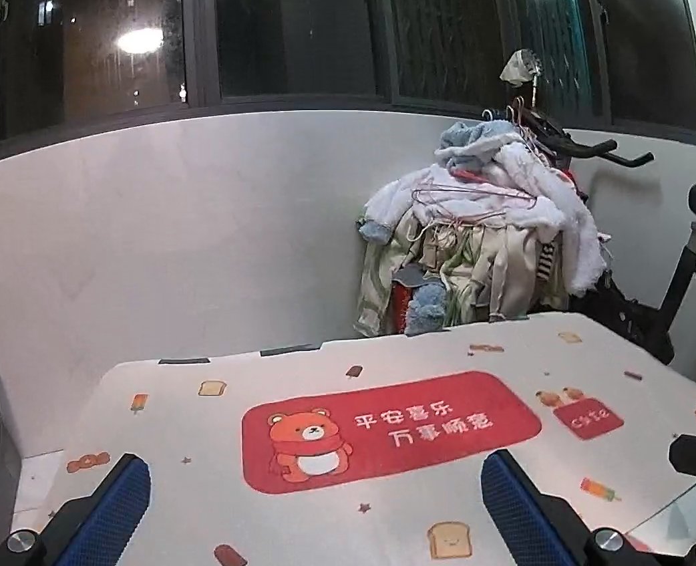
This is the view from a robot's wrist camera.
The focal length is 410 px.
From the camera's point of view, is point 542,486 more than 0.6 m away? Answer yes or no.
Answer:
no
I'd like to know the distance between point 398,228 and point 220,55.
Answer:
~0.86 m
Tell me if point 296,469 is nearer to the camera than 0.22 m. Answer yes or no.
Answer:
no
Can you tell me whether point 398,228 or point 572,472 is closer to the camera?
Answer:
point 572,472
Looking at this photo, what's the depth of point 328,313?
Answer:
~1.46 m
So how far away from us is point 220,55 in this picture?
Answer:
~1.23 m
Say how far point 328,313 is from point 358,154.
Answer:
~0.57 m
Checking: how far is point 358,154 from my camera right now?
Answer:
~1.37 m
